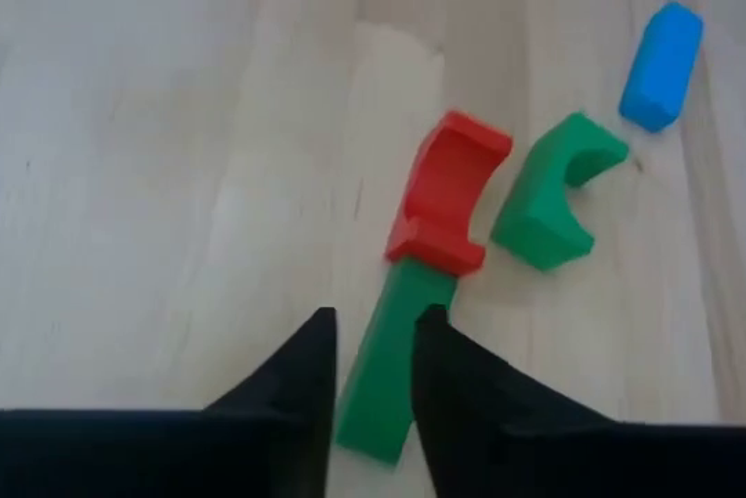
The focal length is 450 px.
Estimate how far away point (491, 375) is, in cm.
7.0
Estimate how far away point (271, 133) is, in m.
0.192
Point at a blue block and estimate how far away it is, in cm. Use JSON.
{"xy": [663, 68], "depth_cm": 23.2}
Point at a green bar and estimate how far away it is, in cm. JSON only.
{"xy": [386, 367], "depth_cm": 16.0}
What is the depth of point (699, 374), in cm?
20.2
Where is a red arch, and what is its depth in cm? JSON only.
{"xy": [449, 194], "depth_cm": 18.6}
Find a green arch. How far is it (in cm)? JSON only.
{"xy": [551, 192], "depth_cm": 17.7}
